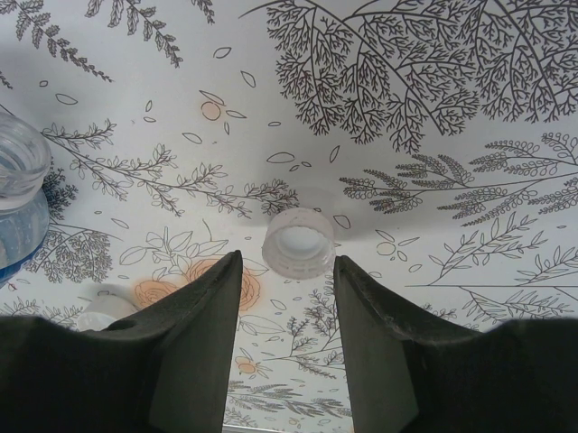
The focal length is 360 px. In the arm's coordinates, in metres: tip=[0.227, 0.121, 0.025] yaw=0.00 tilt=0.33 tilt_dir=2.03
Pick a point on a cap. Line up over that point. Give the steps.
Cap: pixel (298, 242)
Where the gripper would land: (288, 251)
Gap right in the picture ≈ 0.004 m
Gap up in the picture ≈ 0.004 m
Picture right, in the arm's axes = (cos(yaw), sin(yaw)) = (cos(0.00), sin(0.00)) = (1.000, 0.000)
Picture up, in the arm's axes = (-sin(yaw), cos(yaw)) = (0.000, 1.000)
Move = gap right * picture right + gap up * picture up = 0.004 * (1.000, 0.000) + 0.004 * (0.000, 1.000) = (0.004, 0.004) m
Goal = tip + move = (0.227, 0.121) + (0.004, 0.004) = (0.231, 0.125) m
Length of the move = sqrt(0.004^2 + 0.004^2) = 0.006 m
Lined up before moving (within 0.02 m)? 0.006 < 0.02, so yes
